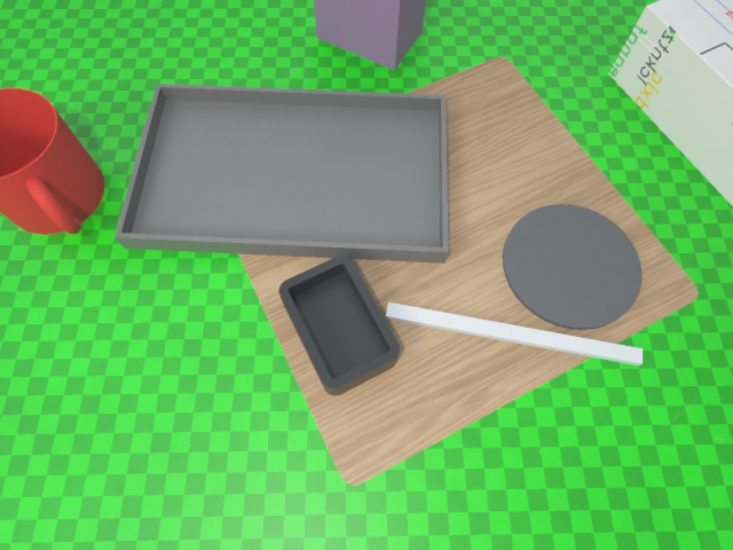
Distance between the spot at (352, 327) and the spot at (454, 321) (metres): 0.07 m
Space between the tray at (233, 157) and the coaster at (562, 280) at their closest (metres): 0.04 m
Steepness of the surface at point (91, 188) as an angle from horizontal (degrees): 89°
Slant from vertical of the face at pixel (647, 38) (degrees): 0°
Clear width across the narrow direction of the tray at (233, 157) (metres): 0.13 m
